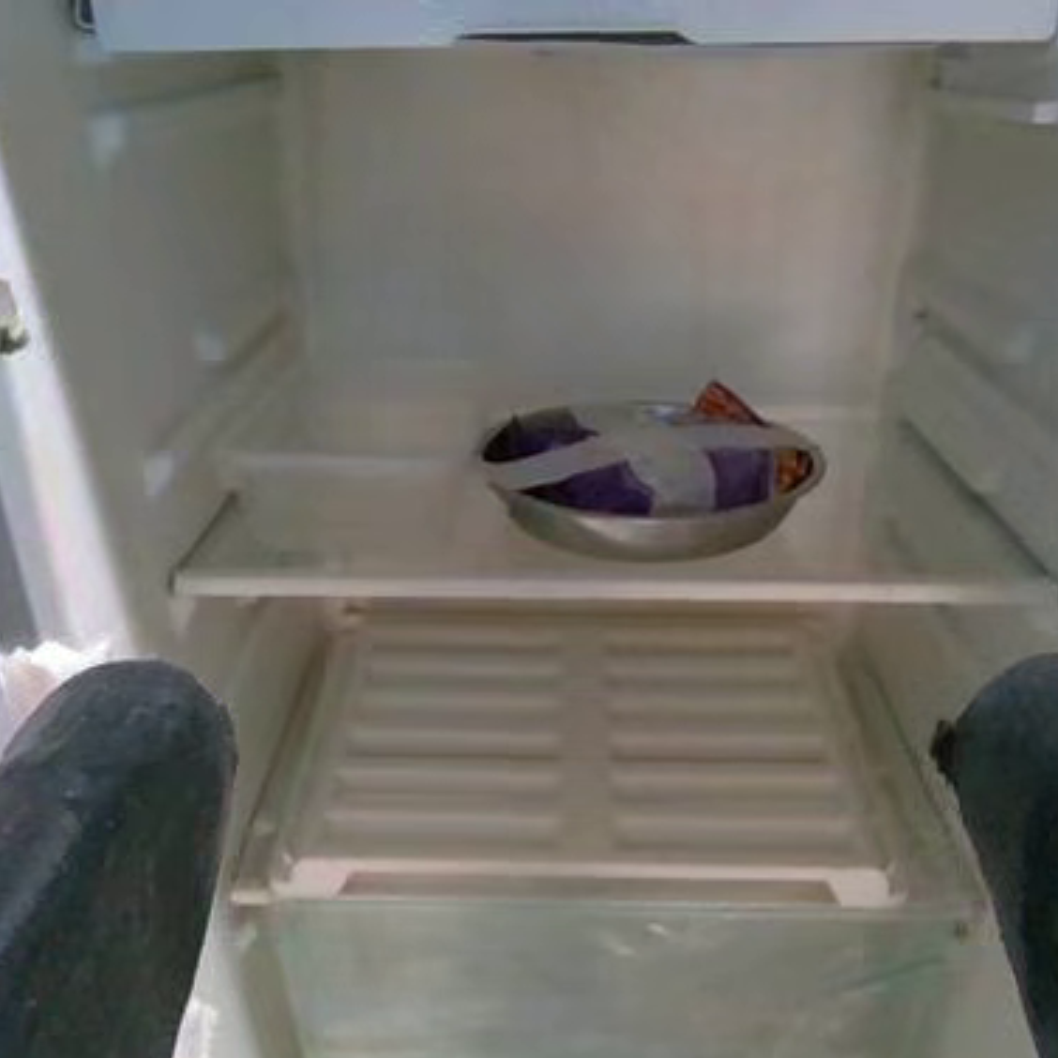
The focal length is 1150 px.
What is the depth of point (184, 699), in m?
0.091
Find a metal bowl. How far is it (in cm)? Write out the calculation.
Position in the image: (651, 471)
Opposite edges: (505, 501), (819, 454)
Apparent span = √((819 - 505)² + (501 - 454)²) = 317 px
Real span ≈ 14.4 cm
Distance = focal length × real span / apparent span = 1150 × 14.4 / 317 = 52.2 cm
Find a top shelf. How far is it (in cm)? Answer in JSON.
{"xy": [372, 552], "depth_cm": 51.2}
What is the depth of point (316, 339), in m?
0.688
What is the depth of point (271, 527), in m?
0.514
